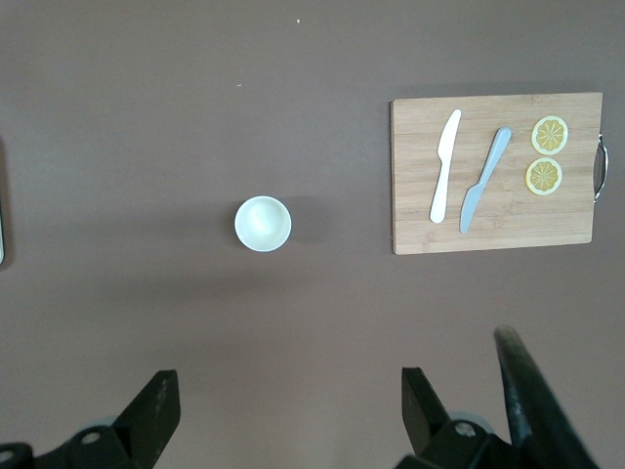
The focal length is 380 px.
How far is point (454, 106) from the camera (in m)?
0.57
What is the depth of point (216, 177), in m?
0.58
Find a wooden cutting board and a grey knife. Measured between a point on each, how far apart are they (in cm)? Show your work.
Wooden cutting board: at (513, 217), depth ≈ 60.3 cm
Grey knife: at (502, 137), depth ≈ 57.9 cm
Gap in the image plane ≈ 12.6 cm
Depth gap = 60.3 − 57.9 = 2.4 cm
Distance = √(gap in the image plane² + depth gap²) = √(12.6² + 2.4²) = 12.8 cm
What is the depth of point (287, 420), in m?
0.65
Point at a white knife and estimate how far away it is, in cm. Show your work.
Pixel: (447, 137)
Edge pixels: (435, 222), (452, 112)
Size in the image = √((452 − 435)² + (222 − 112)²) = 111 px
Real size ≈ 16.9 cm
Depth = focal length × real size ÷ size in the image = 380 × 16.9 ÷ 111 = 57.9 cm
